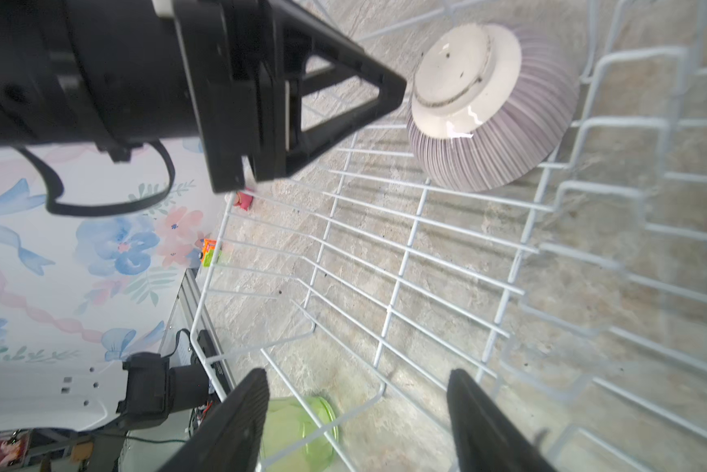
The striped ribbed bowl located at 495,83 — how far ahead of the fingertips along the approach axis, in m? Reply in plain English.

Along the gripper's pointing direction, the striped ribbed bowl located at 495,83 lies ahead of the fingertips by 0.107 m.

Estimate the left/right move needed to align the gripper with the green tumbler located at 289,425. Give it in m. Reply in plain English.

Centering the tool tip on the green tumbler located at 289,425 calls for a sideways translation of 0.058 m to the left.

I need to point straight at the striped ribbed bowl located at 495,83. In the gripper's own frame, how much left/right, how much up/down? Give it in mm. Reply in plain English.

To center the striped ribbed bowl located at 495,83 on the tool axis, the gripper moves 80 mm to the right and 86 mm up.

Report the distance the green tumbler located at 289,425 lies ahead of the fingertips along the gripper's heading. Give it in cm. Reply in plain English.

To be level with the green tumbler located at 289,425, the gripper must still advance 8.3 cm.

